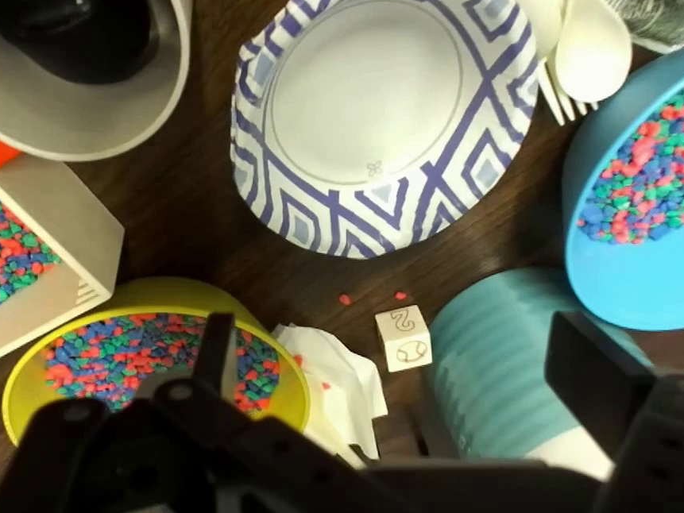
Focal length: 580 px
Which has the larger distance to the camera, the spot at pixel x=360, y=375 or the spot at pixel x=634, y=146?
Answer: the spot at pixel x=360, y=375
Is the spot at pixel x=389, y=287 less than 30 centimeters from the camera?
Answer: no
From the camera, how far is the spot at pixel x=419, y=510?
Answer: 7.8 centimeters
Say which is more distant from the camera: the spot at pixel x=97, y=331 or the spot at pixel x=411, y=334.
Answer: the spot at pixel x=411, y=334
Please report the distance between the lens and the spot at pixel x=521, y=447.
Answer: 32.9 centimeters
How far does the spot at pixel x=411, y=334 sit from the spot at pixel x=634, y=146?
Answer: 17.0 centimeters
